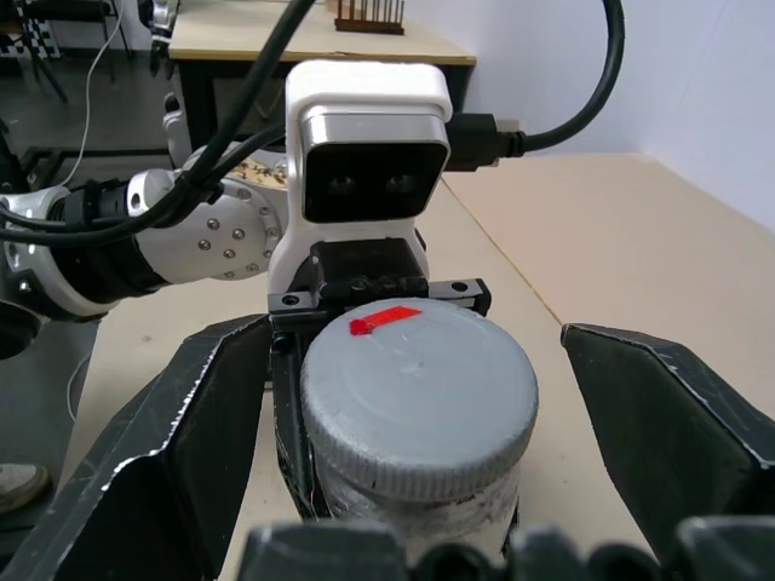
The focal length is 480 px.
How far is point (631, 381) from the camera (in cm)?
8.0
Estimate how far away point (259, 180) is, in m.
0.225
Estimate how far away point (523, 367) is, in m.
0.097
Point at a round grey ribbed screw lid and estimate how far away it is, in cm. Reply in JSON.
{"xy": [418, 393], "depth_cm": 8.8}
